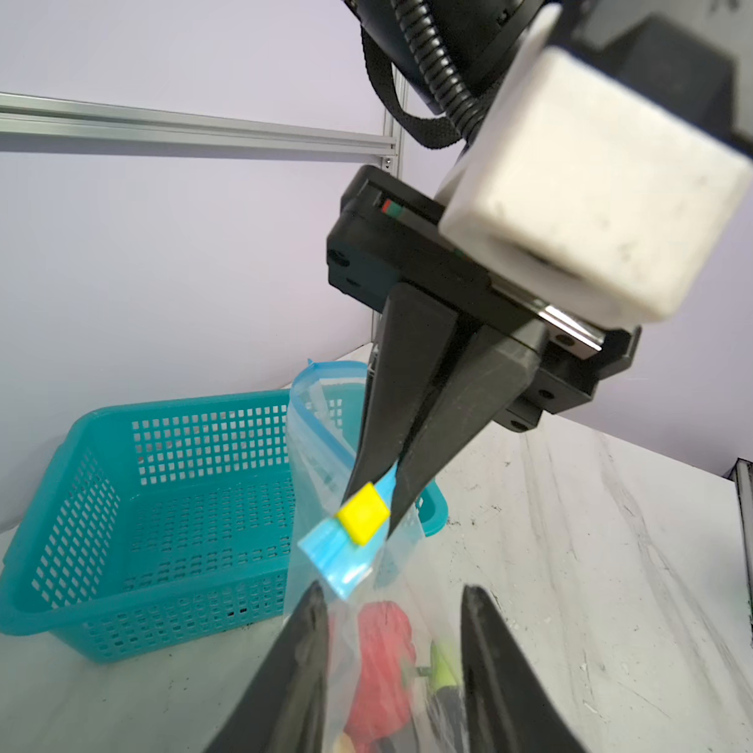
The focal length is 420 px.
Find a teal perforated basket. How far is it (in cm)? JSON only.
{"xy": [148, 550], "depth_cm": 45.4}
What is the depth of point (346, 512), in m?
0.12
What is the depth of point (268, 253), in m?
0.68
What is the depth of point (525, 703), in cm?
6.3
